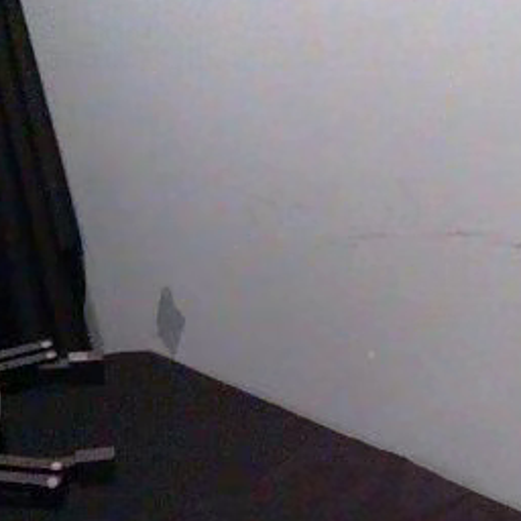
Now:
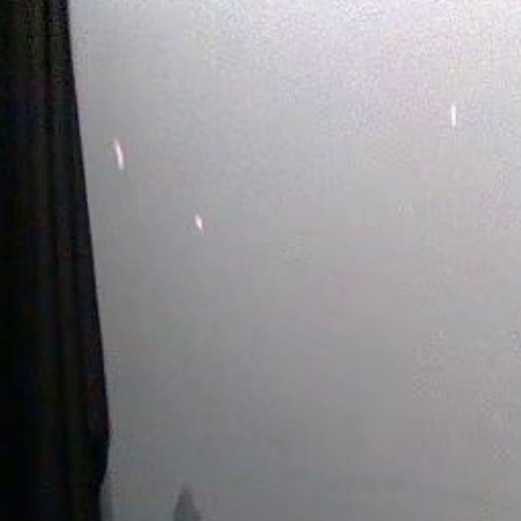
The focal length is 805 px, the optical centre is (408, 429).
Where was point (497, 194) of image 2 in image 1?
out of view
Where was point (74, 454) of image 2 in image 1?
[46, 266]
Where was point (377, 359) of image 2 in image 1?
[341, 89]
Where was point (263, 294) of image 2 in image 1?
[212, 39]
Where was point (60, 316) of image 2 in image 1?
[6, 110]
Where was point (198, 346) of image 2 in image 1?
[154, 120]
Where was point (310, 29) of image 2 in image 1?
out of view
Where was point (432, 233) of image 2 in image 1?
out of view
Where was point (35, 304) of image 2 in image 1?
out of view
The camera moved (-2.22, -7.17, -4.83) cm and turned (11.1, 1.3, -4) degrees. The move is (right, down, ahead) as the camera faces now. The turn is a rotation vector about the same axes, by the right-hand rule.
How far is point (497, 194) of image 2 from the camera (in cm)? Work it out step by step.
In image 1: out of view, so can't triangulate
Depth by eye ≈ 52.2 cm
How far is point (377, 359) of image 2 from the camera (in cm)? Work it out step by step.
In image 1: (341, 89)
Lens distortion: small
With the camera's turn undone = (341, 89) rotated by (-11.1, -1.3, 4) degrees = (344, 256)
Disparity in y = 256 - 359 = -103 px
Pixels from centre = 256 - 429 = -173 px
Depth = (focal length * move down - pixels from centre * move ahead) / disparity = (805 * (-7.17) - (-173) * (-4.83)) / (-103) = (-5771.85 - 835.59) / (-103) = -6607.44 / (-103) = 64.1 cm
